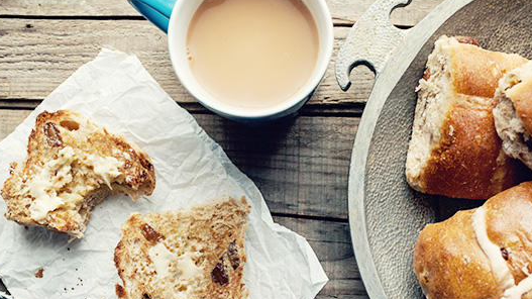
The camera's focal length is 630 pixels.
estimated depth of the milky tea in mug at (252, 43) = 33.2cm.
